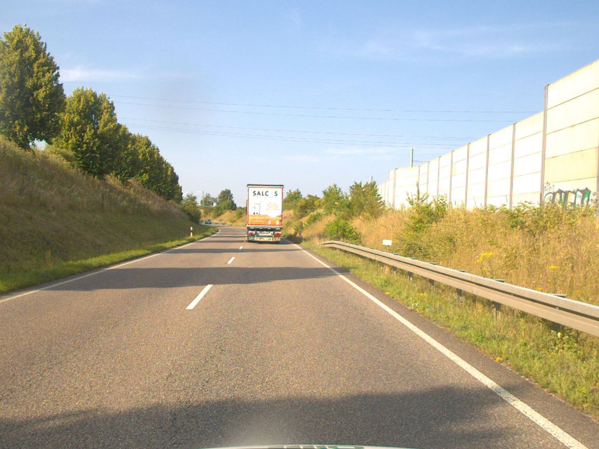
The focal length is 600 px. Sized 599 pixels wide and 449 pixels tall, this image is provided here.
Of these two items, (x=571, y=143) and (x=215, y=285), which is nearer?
(x=215, y=285)

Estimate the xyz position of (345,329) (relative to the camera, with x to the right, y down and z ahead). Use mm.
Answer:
(673, 1458, 8844)

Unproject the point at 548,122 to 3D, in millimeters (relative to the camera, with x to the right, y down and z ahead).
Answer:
(10567, -4102, 25900)

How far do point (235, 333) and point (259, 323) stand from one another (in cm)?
92

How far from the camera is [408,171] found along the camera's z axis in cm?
6809

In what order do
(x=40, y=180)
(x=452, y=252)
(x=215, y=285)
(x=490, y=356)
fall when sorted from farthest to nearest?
(x=40, y=180) > (x=452, y=252) > (x=215, y=285) > (x=490, y=356)

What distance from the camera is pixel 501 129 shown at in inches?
1517

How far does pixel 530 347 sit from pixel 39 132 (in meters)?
38.8

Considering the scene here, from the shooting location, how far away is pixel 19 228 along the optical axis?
23.0m

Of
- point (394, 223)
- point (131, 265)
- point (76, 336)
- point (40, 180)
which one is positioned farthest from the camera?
point (394, 223)

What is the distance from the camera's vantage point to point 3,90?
36.0 metres

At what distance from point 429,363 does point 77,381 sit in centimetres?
371

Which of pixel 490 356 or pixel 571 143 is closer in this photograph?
pixel 490 356

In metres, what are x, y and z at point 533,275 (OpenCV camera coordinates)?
(5.53, 1.14, 14.46)

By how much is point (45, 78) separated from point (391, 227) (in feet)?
75.2

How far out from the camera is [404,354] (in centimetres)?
722

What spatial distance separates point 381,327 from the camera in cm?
897

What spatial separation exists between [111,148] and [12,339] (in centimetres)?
4766

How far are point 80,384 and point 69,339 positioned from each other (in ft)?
7.85

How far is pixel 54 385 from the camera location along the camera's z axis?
554 centimetres

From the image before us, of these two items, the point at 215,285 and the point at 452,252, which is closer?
the point at 215,285

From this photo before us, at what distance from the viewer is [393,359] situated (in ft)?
22.7

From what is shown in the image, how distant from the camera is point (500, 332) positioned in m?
8.15
